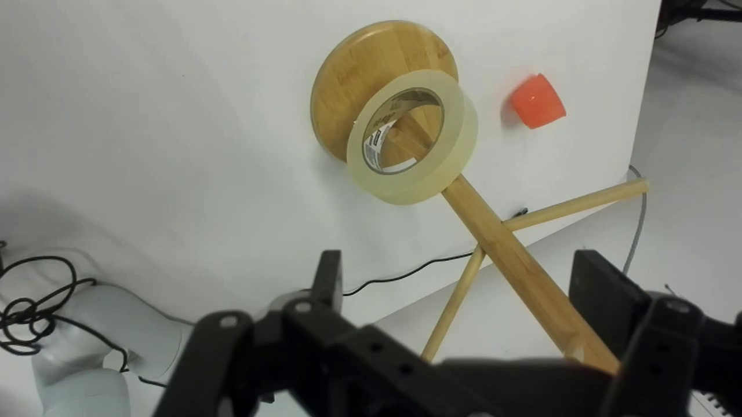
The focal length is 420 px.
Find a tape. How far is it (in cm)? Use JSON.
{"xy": [408, 183], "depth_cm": 32.5}
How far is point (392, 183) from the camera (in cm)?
33.4
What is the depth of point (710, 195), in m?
0.796
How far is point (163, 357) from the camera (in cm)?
50.3
